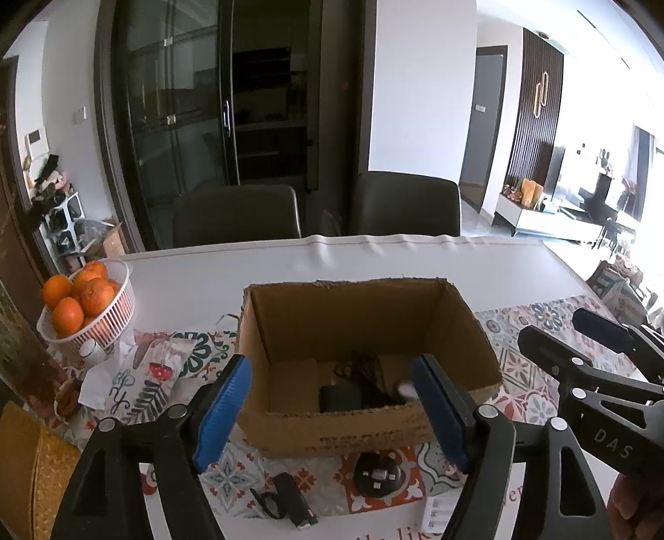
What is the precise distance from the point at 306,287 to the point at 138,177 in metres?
1.66

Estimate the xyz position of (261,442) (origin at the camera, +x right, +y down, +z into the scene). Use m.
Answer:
(-0.067, 0.161, 0.208)

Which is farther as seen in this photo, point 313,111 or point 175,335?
point 313,111

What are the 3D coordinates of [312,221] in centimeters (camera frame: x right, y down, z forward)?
(-13.6, -33.0, 182.3)

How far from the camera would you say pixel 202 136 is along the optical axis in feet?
4.11

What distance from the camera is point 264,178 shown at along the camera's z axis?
2.92 m

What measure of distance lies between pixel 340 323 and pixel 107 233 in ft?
5.56

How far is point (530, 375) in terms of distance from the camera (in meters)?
0.34

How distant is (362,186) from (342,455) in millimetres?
750

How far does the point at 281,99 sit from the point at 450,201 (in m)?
2.46

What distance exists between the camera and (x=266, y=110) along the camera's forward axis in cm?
249.8

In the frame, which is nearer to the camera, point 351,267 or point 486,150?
point 351,267

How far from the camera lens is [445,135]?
131.5 cm

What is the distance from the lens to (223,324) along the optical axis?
0.43m

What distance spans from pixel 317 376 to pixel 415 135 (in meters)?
1.40

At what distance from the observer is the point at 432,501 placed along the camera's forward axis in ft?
0.65

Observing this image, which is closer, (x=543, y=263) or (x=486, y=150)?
(x=543, y=263)

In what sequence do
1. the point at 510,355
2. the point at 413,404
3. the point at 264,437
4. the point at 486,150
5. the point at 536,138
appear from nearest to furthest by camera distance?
the point at 413,404
the point at 264,437
the point at 510,355
the point at 536,138
the point at 486,150

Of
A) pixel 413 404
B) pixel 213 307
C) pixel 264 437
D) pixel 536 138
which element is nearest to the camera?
pixel 413 404

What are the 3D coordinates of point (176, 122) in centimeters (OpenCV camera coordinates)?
(-87.3, -85.5, 117.0)

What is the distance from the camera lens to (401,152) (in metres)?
1.36

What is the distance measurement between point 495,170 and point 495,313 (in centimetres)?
273.1

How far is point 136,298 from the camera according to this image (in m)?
0.47
